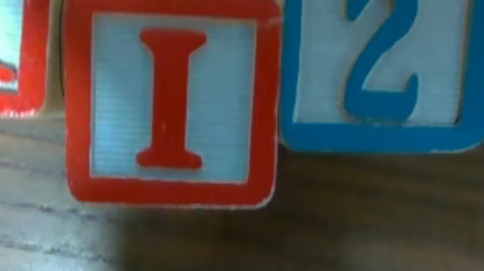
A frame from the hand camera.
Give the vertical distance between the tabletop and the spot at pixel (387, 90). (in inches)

approximately 1.2 in

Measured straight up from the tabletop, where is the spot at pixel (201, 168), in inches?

approximately 1.2 in

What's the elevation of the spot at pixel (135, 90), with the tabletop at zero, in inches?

approximately 1.2 in

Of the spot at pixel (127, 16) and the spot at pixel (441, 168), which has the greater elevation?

the spot at pixel (127, 16)

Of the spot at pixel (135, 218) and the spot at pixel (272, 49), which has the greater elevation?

the spot at pixel (272, 49)

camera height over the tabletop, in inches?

approximately 4.2 in

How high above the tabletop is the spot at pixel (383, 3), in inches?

approximately 1.2 in

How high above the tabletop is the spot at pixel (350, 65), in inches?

approximately 1.2 in

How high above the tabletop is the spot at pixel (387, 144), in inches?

approximately 1.2 in

